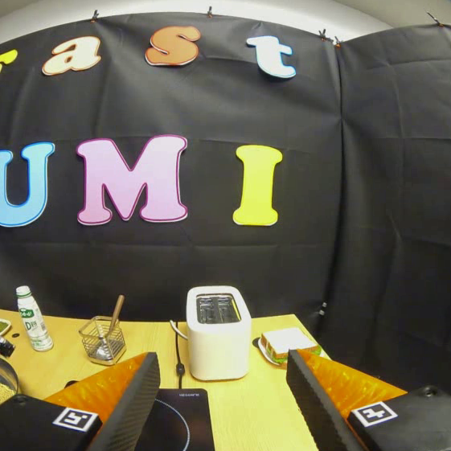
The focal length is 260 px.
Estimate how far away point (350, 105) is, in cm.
87.5
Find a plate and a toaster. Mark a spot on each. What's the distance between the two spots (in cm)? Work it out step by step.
Plate: at (265, 355), depth ≈ 57.0 cm
Toaster: at (219, 331), depth ≈ 46.3 cm
Gap in the image plane ≈ 16.8 cm
Depth gap = 57.0 - 46.3 = 10.7 cm
Total distance = √(gap in the image plane² + depth gap²) = √(16.8² + 10.7²) = 19.9 cm
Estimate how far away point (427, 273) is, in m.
0.637
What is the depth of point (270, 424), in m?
0.353
